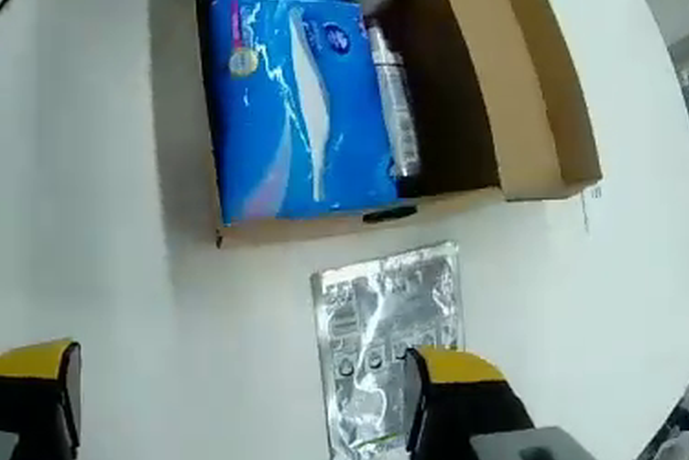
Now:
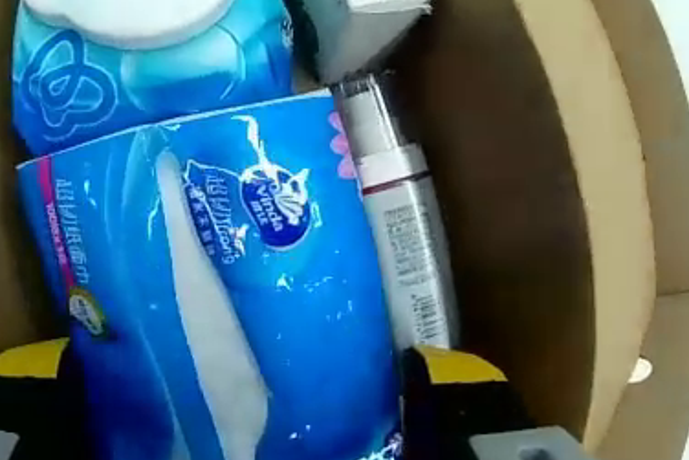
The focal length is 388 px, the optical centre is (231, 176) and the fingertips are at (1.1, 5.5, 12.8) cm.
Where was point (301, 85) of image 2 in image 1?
[347, 2]
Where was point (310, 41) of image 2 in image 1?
out of view
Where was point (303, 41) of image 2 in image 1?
out of view
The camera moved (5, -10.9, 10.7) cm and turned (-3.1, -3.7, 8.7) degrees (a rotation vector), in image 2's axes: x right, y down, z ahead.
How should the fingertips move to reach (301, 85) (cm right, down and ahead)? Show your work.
Match in image 1: (347, 2)
Lens distortion: too large to triangulate
Estimated depth ≈ 15.1 cm
Right of the camera ≈ 2.8 cm
Down from the camera ≈ -3.7 cm
Offset = (right, down, depth) - fingertips = (2.8, -3.7, 15.1) - (1.1, 5.5, 12.8) = (1.7, -9.2, 2.3) cm
If I closed now, would that point be between the fingertips? no
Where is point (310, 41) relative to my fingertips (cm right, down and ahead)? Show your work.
Match in image 1: out of view, so can't triangulate
Estimated depth ≈ 13.7 cm
Right of the camera ≈ 3.0 cm
Down from the camera ≈ -5.1 cm
Offset = (right, down, depth) - fingertips = (3.0, -5.1, 13.7) - (1.1, 5.5, 12.8) = (1.9, -10.6, 0.9) cm
If I closed now, would that point be between the fingertips? no
